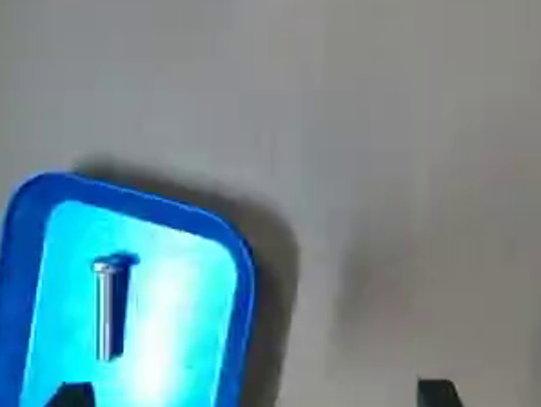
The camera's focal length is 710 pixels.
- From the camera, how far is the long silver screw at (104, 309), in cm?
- Its depth is about 22.0 centimeters.
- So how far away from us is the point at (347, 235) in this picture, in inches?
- About 7.8 inches.
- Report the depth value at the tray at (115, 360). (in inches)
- 9.0 inches from the camera.
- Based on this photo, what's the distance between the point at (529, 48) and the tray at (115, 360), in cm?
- About 15.6 centimeters.
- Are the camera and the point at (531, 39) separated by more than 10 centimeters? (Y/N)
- Y.
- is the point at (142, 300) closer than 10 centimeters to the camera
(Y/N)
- N.
